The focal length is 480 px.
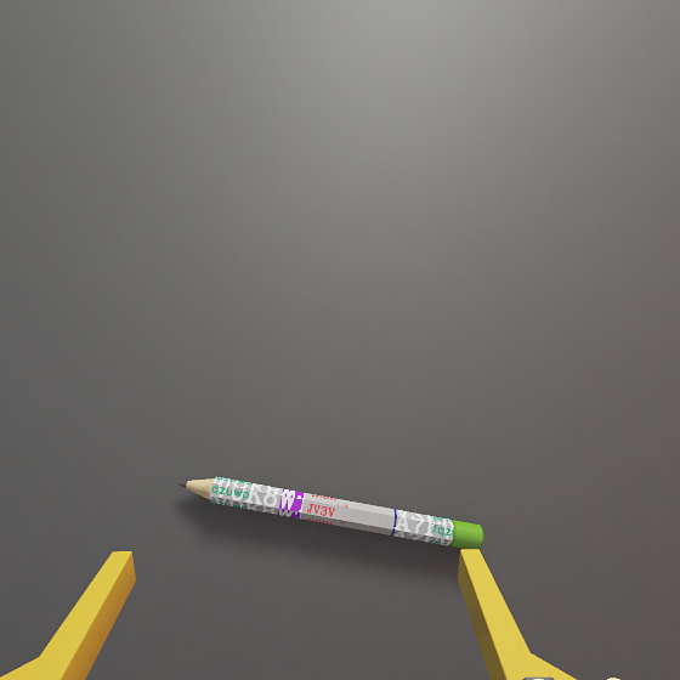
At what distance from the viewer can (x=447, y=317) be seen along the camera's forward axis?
0.246 metres

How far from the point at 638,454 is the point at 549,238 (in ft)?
0.387

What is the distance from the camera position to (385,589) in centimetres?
20.7

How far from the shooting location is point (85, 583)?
20.2 centimetres

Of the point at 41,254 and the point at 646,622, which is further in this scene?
the point at 41,254

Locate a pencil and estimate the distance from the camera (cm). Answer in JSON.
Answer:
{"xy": [339, 513], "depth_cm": 20.6}

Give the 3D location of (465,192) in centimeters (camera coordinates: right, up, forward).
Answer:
(7.0, 8.2, 26.9)

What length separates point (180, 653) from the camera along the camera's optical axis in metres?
0.196

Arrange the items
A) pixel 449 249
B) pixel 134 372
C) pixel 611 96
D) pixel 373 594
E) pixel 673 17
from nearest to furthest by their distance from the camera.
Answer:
pixel 373 594
pixel 134 372
pixel 449 249
pixel 611 96
pixel 673 17

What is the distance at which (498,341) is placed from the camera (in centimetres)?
24.4

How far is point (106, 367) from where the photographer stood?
0.229 meters

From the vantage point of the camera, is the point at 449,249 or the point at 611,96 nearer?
the point at 449,249

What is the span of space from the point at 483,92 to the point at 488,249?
0.105m

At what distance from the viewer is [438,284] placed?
9.90 inches

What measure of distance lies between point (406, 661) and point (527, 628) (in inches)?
2.12

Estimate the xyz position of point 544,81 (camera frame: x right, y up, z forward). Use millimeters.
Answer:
(125, 157, 296)

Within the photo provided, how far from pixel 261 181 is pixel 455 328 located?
5.14 inches

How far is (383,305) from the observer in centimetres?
24.6
